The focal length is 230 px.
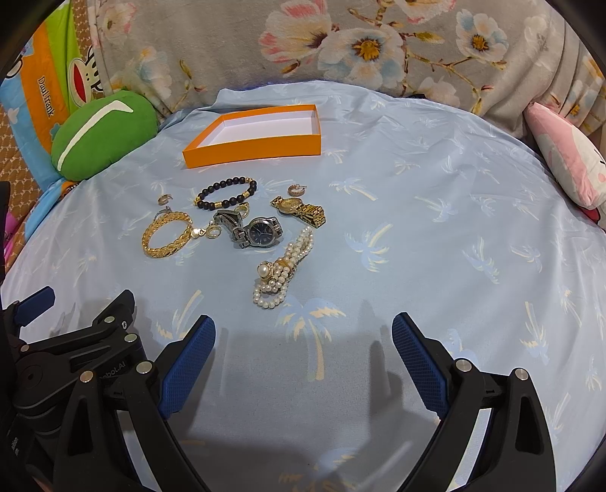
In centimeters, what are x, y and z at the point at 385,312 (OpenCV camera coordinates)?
(5.2, 3.7, 14.2)

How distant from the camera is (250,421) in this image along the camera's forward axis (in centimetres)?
10.0

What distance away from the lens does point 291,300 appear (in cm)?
15.3

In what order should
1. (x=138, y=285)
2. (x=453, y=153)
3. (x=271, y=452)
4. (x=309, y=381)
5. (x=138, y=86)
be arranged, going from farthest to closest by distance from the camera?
(x=138, y=86)
(x=453, y=153)
(x=138, y=285)
(x=309, y=381)
(x=271, y=452)

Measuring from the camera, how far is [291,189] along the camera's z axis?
245mm

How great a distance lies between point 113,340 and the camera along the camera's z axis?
0.270 feet

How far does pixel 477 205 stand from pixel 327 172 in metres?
0.19

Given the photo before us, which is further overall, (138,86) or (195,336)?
(138,86)

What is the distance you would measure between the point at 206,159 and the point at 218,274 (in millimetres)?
220

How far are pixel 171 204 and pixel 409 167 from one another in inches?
12.05

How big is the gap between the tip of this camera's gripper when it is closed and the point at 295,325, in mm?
15

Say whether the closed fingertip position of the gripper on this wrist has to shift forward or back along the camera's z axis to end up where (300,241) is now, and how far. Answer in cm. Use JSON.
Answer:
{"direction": "forward", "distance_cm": 3.9}

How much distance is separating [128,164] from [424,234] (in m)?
0.56

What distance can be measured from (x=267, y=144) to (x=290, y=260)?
20.8 cm

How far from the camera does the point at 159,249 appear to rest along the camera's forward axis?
0.18 metres

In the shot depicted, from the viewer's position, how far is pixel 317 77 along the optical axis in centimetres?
47.6

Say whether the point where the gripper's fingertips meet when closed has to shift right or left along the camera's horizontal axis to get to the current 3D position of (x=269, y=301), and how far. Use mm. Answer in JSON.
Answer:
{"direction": "left", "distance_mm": 24}

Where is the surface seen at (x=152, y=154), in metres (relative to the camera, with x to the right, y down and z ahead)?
(-0.322, -0.211, 0.388)

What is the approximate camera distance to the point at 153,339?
0.431ft

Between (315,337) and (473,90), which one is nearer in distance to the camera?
(315,337)

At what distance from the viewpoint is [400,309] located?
0.14m

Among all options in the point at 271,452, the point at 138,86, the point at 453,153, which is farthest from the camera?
the point at 138,86

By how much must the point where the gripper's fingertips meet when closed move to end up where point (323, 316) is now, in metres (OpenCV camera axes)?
(0.011, 0.002, 0.014)

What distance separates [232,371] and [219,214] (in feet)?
0.47

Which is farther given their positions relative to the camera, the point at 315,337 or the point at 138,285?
the point at 138,285

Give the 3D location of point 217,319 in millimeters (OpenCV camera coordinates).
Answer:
(-58, 43, 144)

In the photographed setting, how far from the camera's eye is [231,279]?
167 mm
